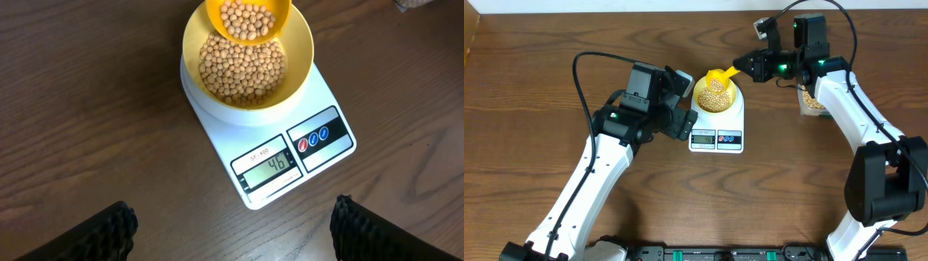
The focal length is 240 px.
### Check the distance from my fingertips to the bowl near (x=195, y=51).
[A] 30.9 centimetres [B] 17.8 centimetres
[B]

